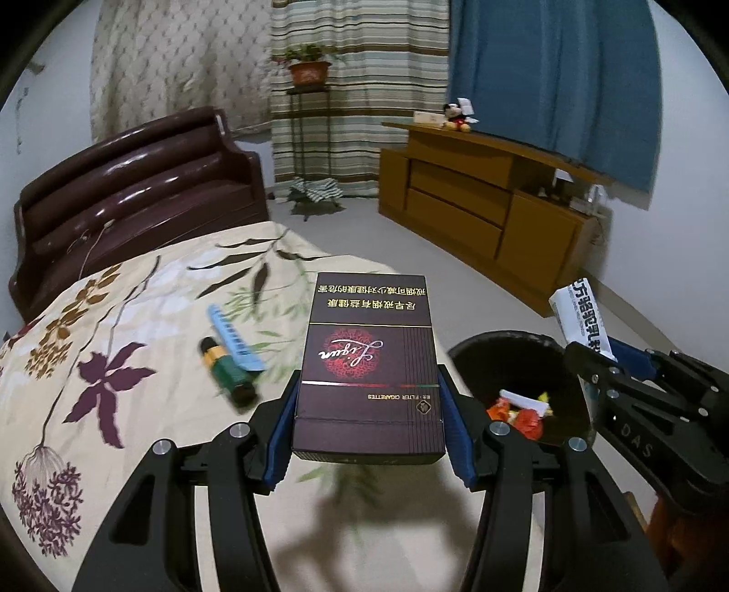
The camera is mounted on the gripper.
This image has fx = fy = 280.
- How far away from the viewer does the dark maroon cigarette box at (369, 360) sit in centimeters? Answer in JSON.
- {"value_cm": 11.0}
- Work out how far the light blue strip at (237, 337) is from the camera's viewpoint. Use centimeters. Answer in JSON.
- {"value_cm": 21.8}
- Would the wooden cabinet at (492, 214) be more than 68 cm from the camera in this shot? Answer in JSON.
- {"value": true}
